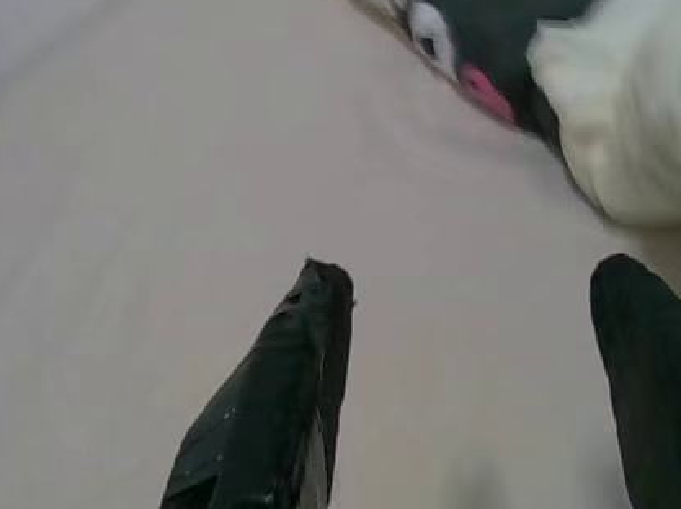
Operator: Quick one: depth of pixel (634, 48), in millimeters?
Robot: 261 millimetres
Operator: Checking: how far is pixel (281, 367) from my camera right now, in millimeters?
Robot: 78 millimetres
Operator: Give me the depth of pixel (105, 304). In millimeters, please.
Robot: 449 millimetres
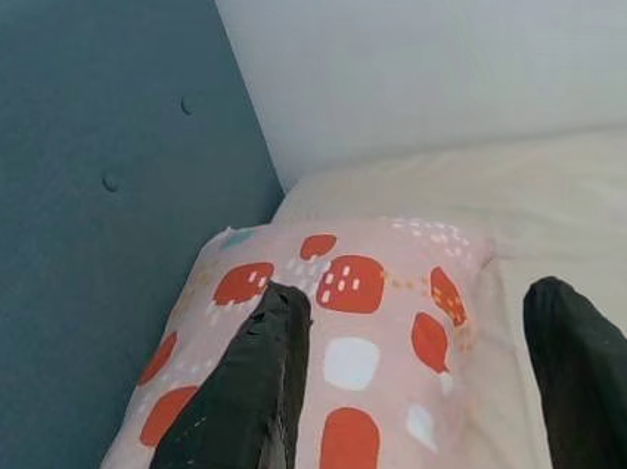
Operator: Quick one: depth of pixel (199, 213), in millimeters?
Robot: 840 millimetres
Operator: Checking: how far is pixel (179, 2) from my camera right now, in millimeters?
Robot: 863 millimetres
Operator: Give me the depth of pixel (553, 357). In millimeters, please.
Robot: 90 millimetres
